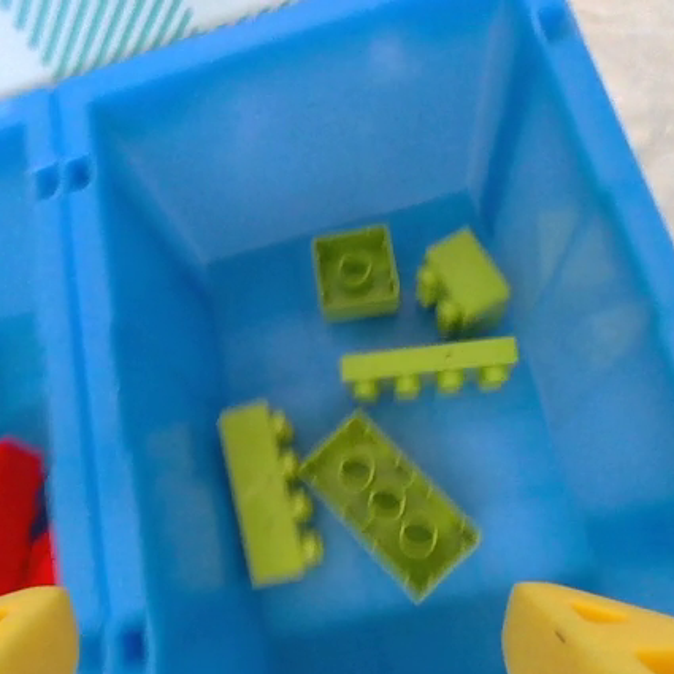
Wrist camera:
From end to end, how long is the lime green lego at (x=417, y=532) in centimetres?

6.4 centimetres

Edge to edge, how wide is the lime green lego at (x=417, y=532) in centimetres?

3.3 centimetres

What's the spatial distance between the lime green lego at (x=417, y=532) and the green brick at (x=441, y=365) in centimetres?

6.1 centimetres

